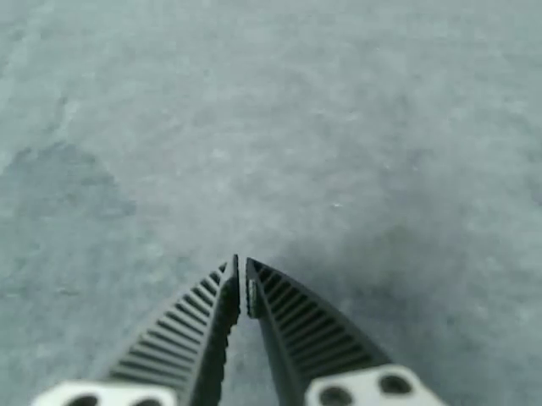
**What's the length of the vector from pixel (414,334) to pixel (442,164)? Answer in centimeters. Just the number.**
8.6

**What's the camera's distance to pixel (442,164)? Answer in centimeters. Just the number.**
19.4

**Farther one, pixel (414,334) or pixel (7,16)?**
pixel (7,16)

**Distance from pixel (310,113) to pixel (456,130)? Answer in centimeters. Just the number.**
7.7

